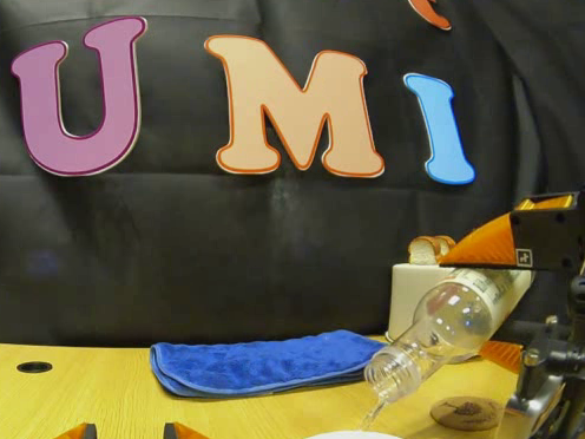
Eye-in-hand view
Less than 1 metre from the camera: is that where the spot at (362,166) is?

Yes

Give me the depth of the spot at (326,145).

Approximately 0.717 metres

What's the distance from my viewpoint to the spot at (281,0)?

Approximately 0.764 metres

Check whether the distance from the camera to the spot at (153,90) is below 0.3 metres.

No

what is distance of the spot at (38,159) to the camera

Approximately 0.537 metres

